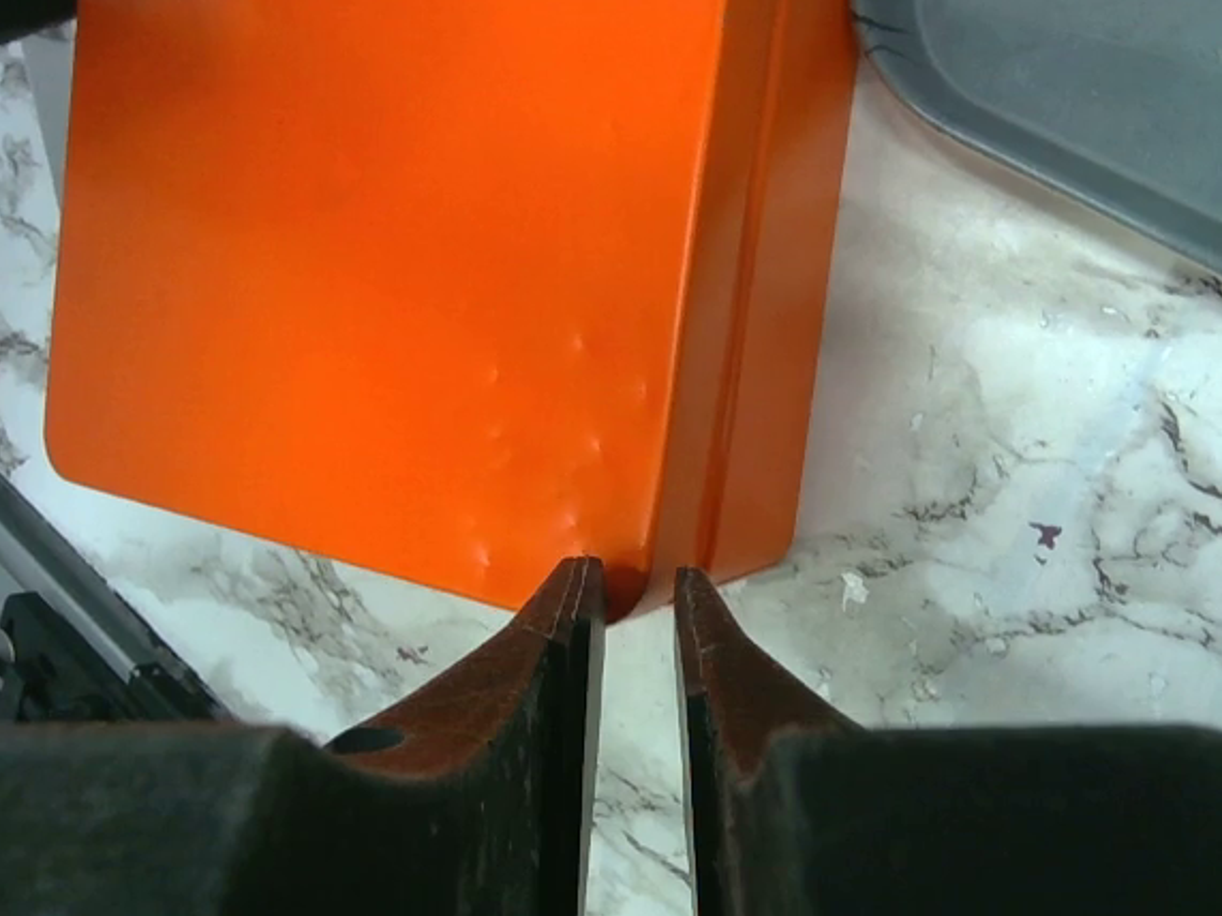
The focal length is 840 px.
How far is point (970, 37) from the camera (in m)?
0.18
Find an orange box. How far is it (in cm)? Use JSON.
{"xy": [446, 247], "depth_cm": 16.6}
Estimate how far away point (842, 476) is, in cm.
20.8
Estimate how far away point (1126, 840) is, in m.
0.03
